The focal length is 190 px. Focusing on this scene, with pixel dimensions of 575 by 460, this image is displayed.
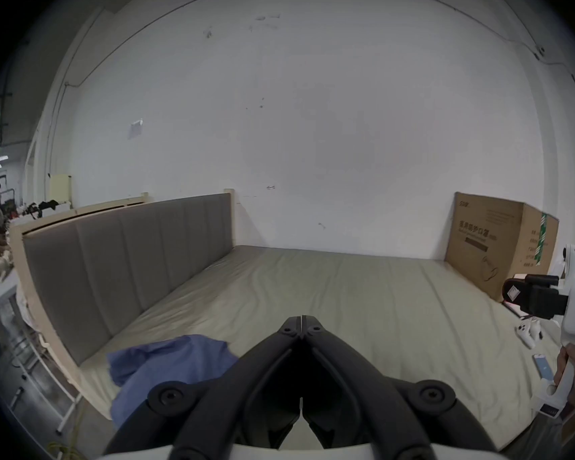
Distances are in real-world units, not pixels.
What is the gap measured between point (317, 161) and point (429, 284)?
0.929 m

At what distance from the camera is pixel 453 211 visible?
0.986 meters

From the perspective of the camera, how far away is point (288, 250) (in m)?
1.220

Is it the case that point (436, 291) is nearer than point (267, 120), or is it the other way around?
point (436, 291)

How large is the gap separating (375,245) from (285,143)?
86.4cm

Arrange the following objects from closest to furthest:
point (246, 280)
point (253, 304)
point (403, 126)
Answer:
point (253, 304) < point (246, 280) < point (403, 126)

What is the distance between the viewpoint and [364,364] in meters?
0.057

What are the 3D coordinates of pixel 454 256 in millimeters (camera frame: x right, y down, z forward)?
(1105, 162, 934)

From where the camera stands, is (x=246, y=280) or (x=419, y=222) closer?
(x=246, y=280)

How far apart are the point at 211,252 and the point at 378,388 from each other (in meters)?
1.031

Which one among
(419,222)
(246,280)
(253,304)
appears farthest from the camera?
(419,222)

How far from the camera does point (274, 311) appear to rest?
1.930ft

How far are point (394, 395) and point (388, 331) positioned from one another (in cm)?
56.7

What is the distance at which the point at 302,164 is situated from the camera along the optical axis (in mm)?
1128

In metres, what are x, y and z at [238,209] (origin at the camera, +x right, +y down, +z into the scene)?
(-0.329, -0.141, 1.264)

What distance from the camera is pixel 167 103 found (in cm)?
118.5

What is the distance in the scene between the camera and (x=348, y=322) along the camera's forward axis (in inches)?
20.68

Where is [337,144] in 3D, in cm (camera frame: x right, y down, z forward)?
(29.4, -52.2, 106.2)

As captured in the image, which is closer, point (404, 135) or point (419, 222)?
point (404, 135)

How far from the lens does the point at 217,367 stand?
35.5 cm

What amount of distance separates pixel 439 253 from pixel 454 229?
8.09 inches

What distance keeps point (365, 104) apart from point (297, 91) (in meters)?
0.434

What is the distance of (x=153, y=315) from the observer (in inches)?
19.67
